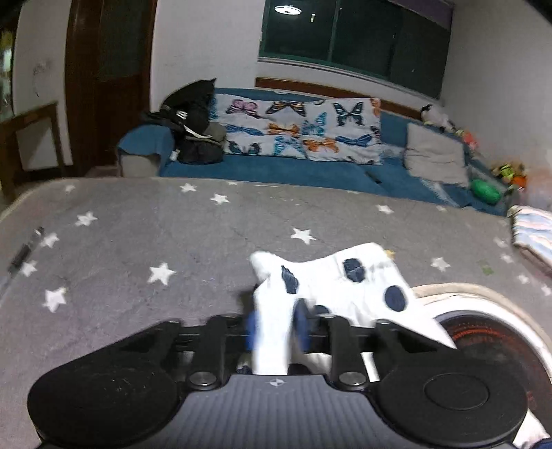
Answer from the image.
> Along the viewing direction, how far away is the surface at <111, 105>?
About 156.4 cm.
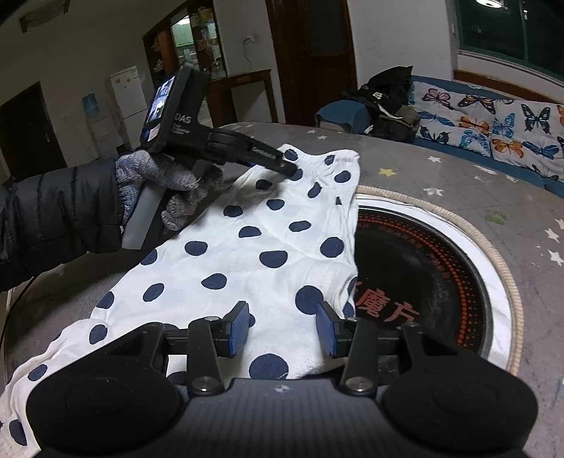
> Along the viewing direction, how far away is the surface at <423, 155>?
About 36.4 cm.
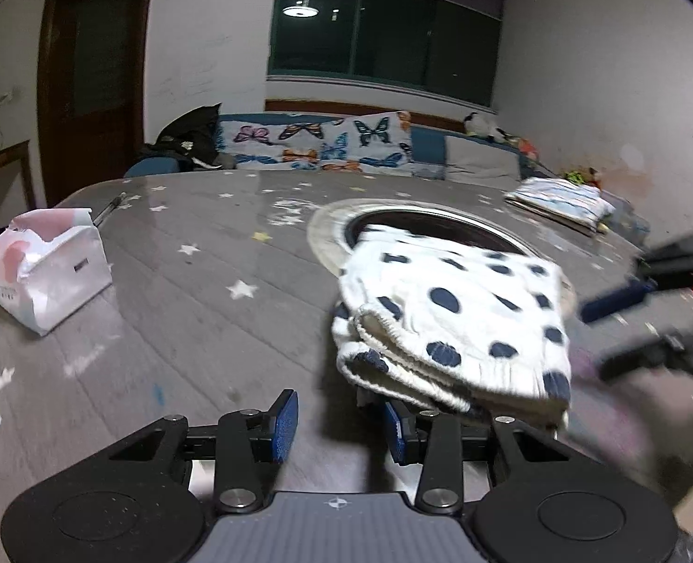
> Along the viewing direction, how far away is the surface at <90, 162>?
About 182.4 cm.
